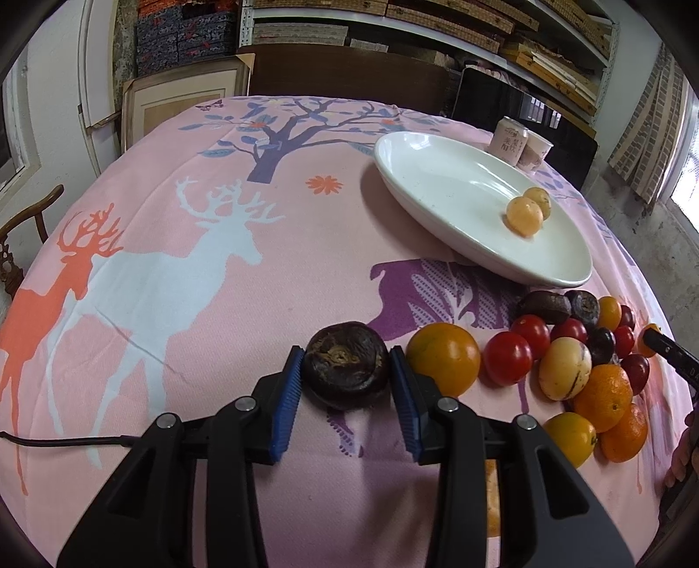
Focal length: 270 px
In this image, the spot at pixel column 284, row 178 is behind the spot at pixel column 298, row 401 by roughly 13 cm.
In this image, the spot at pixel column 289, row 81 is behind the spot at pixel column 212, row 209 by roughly 65 cm.
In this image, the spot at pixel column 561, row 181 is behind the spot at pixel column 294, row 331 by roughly 29 cm.
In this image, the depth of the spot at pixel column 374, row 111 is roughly 44 cm.
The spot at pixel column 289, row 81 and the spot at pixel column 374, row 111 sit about 69 cm from each other.
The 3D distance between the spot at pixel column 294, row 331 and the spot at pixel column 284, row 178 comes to 16 cm.
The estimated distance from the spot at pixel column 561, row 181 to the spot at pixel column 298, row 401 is 67 cm.
